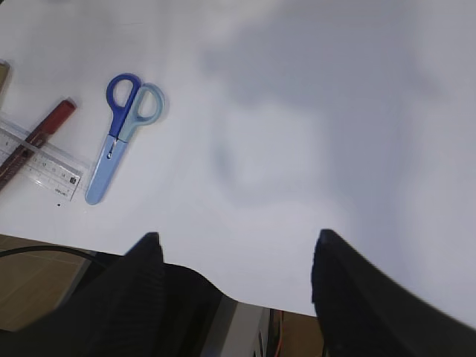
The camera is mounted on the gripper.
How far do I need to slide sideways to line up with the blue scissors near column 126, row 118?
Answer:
9.1 cm to the left, more or less.
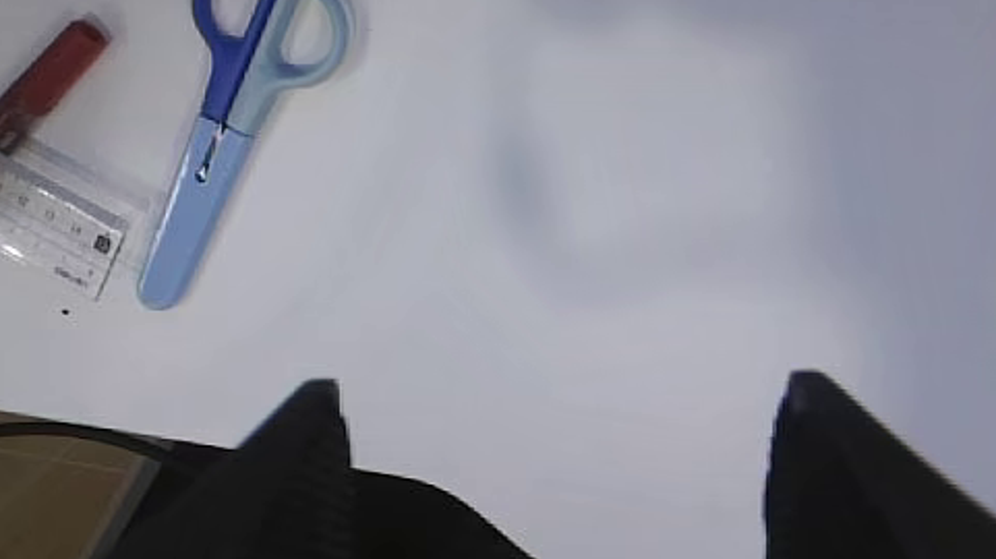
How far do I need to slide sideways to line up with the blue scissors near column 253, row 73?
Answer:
8.9 cm to the left, more or less.
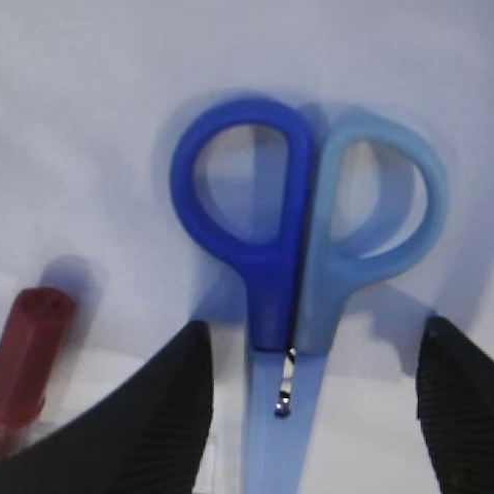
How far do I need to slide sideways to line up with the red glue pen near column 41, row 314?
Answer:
5.6 cm to the left, more or less.
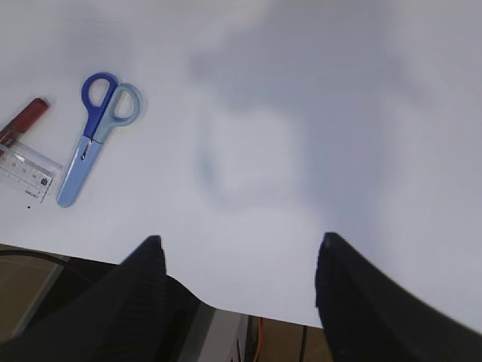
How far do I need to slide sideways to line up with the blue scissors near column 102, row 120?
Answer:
11.0 cm to the left, more or less.
